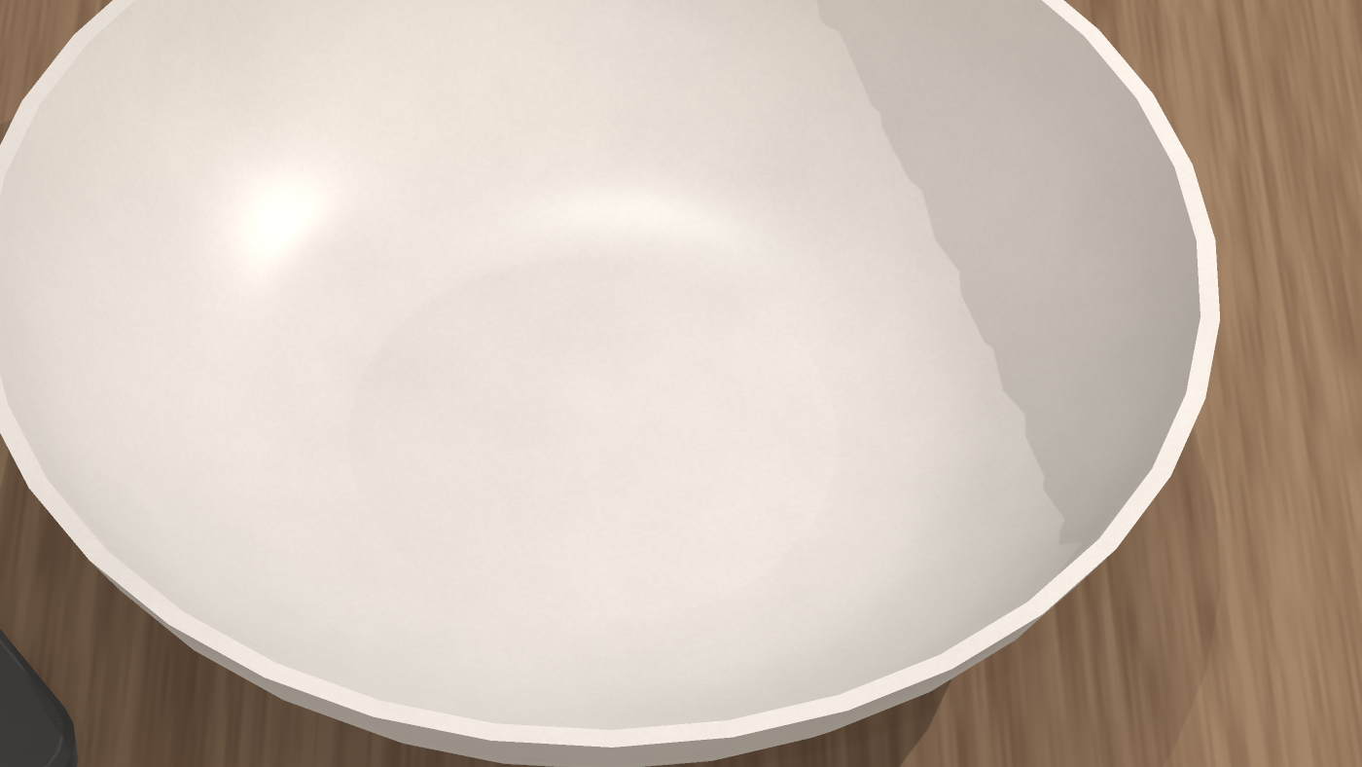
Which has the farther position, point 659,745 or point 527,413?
point 527,413

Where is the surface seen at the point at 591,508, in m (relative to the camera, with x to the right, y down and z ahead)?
(-0.014, 0.020, 0.621)

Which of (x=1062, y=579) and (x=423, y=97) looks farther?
(x=423, y=97)

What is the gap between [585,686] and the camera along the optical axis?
1.952 ft

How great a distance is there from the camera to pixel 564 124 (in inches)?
26.34

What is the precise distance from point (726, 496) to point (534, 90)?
0.089 metres

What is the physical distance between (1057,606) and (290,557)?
12.2 cm

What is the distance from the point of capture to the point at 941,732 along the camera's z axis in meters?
0.598

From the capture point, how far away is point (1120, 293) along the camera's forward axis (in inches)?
24.39

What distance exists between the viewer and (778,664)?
59.5cm

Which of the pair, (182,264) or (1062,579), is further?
(182,264)

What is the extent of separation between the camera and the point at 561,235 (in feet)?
2.170

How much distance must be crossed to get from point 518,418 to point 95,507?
81mm

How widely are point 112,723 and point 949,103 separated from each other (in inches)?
6.93

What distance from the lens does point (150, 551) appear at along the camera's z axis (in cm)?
58.5

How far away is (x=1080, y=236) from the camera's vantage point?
632 millimetres

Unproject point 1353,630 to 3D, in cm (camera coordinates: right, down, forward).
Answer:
(10.7, 3.9, 61.4)
